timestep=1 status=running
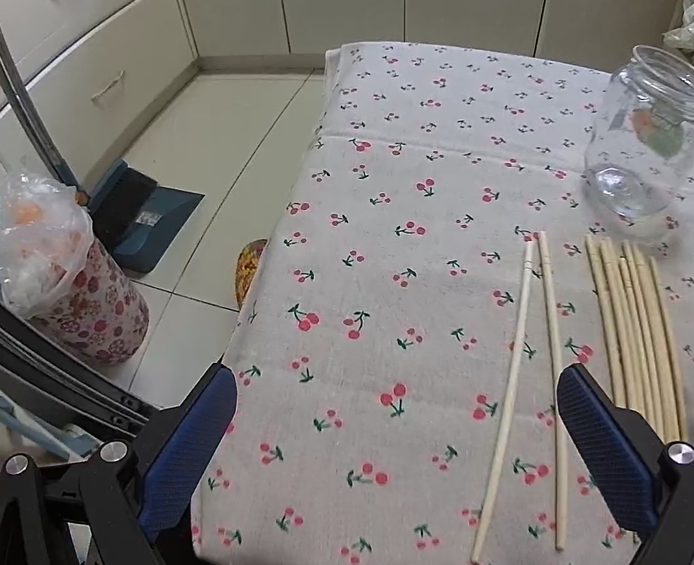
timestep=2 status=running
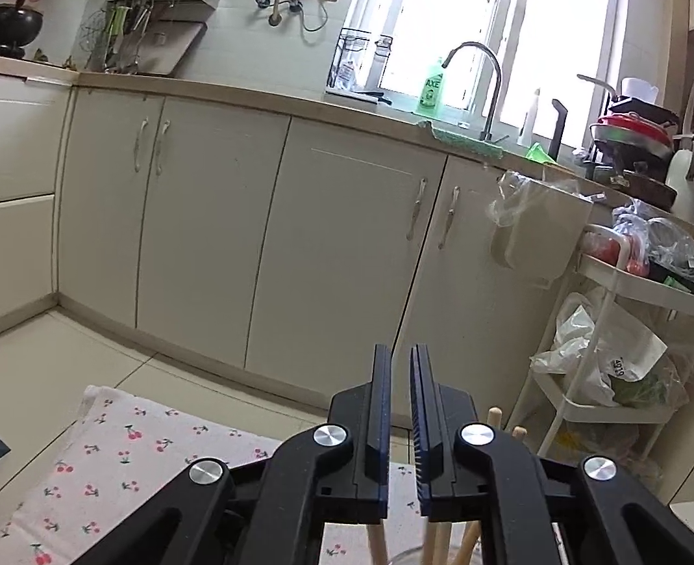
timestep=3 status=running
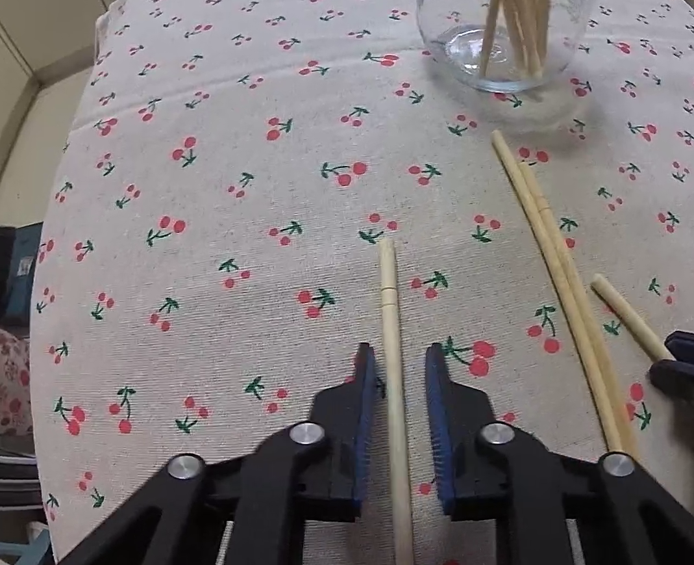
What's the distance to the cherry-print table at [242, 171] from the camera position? 16.6 cm, roughly.
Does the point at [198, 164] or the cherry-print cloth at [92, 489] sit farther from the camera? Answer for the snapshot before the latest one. The point at [198, 164] is further.
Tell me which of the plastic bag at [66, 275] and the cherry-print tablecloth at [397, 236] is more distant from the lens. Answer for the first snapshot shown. Farther: the plastic bag
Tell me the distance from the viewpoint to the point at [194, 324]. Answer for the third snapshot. About 14.2 cm.
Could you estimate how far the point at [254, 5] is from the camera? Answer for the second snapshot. Looks like 127.7 cm.
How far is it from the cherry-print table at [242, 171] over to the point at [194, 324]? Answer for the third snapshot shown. ~6.9 cm
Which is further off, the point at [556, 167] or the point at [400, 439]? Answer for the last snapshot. The point at [556, 167] sits farther back.
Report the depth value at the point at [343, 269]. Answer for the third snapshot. The point at [343, 269] sits about 14.6 cm away.
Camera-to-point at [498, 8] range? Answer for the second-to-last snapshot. 126.9 cm or so.
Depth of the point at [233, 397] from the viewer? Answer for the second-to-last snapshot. Around 106.2 cm.
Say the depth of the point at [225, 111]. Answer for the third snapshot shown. Estimated at 18.1 cm.
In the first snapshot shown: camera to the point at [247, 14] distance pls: Looks like 102.3 cm.
